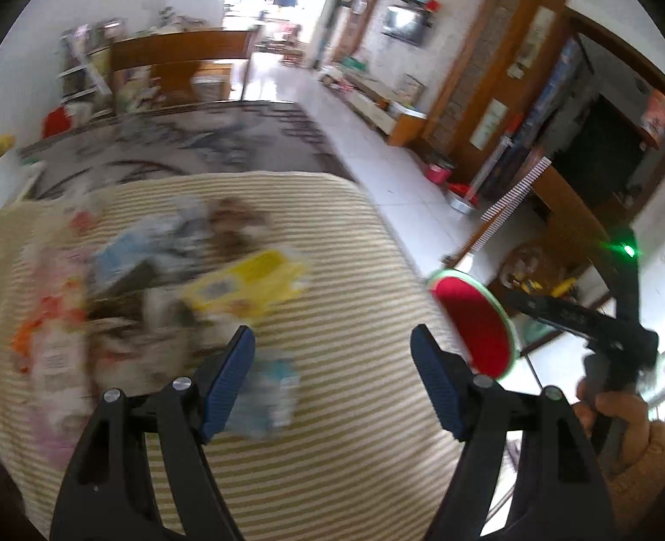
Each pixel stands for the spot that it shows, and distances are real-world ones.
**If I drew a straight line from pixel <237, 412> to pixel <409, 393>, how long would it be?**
0.17 meters

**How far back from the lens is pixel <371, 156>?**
2.13 meters

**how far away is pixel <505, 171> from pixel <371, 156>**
1.31 meters

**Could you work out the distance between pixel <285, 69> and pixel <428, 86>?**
2.63 meters

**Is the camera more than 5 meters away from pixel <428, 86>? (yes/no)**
no

